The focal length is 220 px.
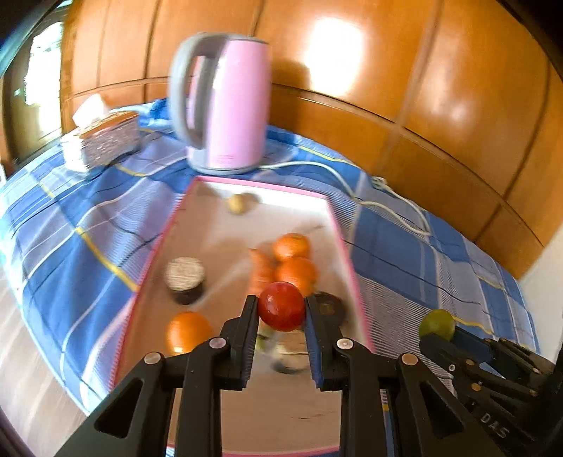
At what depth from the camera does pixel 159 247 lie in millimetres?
176

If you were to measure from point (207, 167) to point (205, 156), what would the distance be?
1.9cm

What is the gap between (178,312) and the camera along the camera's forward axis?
0.16 meters

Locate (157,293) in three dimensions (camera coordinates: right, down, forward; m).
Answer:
(-0.106, 0.042, 0.164)

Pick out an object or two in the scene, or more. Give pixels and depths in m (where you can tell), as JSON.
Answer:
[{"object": "carrot", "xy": [260, 271], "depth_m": 0.192}, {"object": "green fruit", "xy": [437, 324], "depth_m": 0.124}, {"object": "tissue box", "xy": [106, 137]}, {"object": "red tomato", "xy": [282, 306], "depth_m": 0.105}, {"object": "pink kettle", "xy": [225, 102], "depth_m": 0.254}, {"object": "small pale fruit", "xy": [236, 204], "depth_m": 0.258}]

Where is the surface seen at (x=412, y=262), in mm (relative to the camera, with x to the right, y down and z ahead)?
(206, 27, 289)

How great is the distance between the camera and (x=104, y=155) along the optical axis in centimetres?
29.1

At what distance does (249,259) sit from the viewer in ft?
0.73

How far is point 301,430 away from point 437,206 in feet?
1.84

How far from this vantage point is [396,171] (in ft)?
1.44

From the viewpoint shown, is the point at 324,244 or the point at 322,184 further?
the point at 322,184

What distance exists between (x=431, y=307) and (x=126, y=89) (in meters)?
1.02

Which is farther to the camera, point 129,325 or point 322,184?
point 322,184

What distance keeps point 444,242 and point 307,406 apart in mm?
432

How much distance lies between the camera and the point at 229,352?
0.07m

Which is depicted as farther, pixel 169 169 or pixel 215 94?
pixel 169 169

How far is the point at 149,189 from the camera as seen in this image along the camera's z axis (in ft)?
0.90

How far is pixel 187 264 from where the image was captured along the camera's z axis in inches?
6.66
